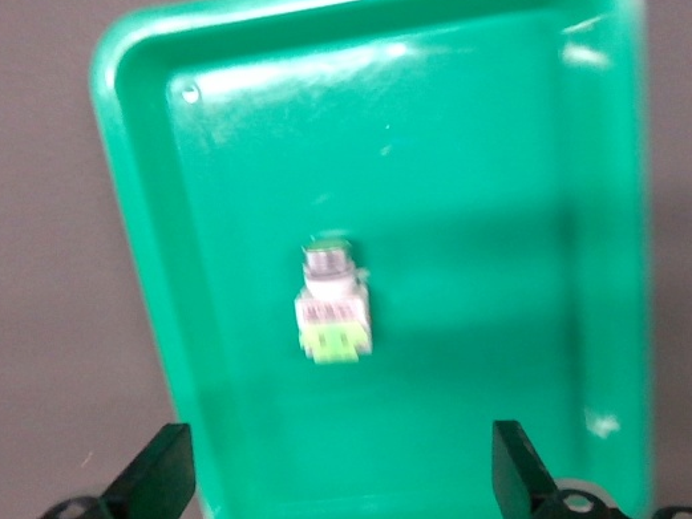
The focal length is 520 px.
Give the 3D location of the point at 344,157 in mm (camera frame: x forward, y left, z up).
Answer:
(282, 0, 56)

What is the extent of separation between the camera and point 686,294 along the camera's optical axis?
28.3 centimetres

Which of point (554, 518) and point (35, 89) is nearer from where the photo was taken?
point (554, 518)

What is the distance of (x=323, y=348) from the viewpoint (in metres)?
0.281

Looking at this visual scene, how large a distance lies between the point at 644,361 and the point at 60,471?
0.373 m

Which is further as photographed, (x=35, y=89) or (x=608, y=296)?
(x=35, y=89)

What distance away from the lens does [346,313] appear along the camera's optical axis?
275 mm

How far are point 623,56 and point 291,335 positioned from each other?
0.229 meters

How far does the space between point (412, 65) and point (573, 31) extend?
8.1 centimetres

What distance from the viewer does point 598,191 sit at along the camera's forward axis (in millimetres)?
256

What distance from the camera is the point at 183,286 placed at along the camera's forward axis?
293 millimetres

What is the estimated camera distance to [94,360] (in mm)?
330

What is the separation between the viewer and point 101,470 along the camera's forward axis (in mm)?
350

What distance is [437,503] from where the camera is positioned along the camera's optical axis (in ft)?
1.073

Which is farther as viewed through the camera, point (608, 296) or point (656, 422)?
point (656, 422)

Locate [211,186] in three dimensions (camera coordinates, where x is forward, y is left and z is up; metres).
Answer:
(0.294, 0.075, 0.041)

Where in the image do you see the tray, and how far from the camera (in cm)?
[480, 205], 28.1 cm

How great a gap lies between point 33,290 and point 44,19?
0.506ft
